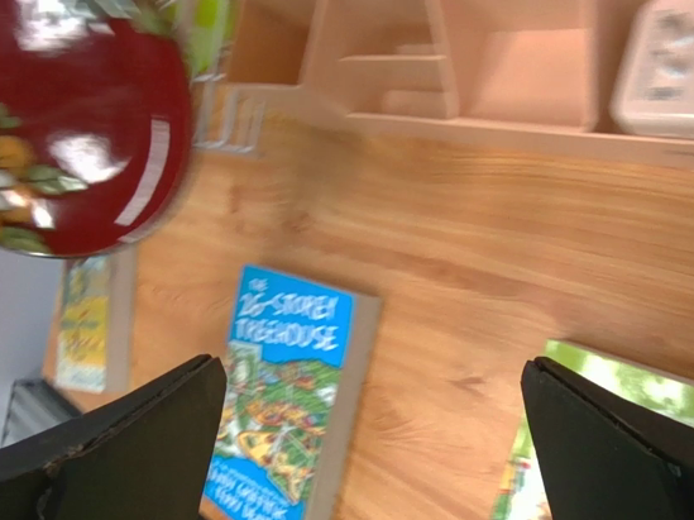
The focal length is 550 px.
Do you know how far the fingertips are from the red plate near (43, 127), in centimeters?
21.4 centimetres.
